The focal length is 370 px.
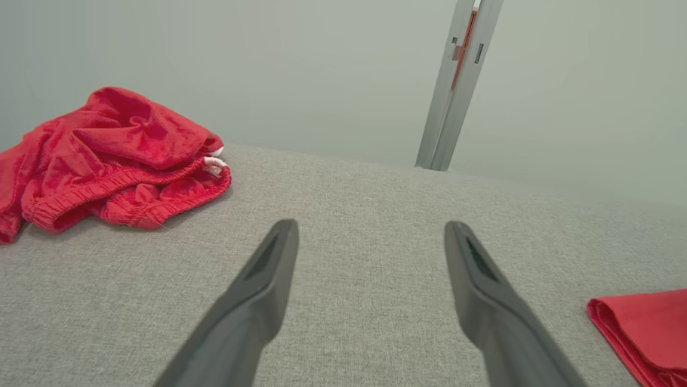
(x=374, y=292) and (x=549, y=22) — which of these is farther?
(x=549, y=22)

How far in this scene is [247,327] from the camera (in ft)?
0.24

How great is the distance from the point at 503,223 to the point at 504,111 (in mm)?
451

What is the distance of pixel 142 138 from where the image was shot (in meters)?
0.32

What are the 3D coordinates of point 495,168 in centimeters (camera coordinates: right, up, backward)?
(33.6, 5.4, -79.8)

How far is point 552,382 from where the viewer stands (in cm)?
5.8

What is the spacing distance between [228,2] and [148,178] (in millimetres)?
468

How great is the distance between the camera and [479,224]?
0.35 m

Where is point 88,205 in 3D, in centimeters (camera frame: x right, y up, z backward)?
(-19.9, -1.0, -29.0)

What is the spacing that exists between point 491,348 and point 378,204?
295 millimetres

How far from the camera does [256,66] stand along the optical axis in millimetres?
703

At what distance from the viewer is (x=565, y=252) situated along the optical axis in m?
0.33

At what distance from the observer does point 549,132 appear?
2.480 feet

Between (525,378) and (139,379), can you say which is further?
(139,379)

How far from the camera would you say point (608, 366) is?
0.23m

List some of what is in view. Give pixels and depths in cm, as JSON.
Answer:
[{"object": "grey metal post", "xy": [457, 58], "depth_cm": 69.4}]

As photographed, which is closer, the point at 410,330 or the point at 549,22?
the point at 410,330

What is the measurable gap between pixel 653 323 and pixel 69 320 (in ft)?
1.28
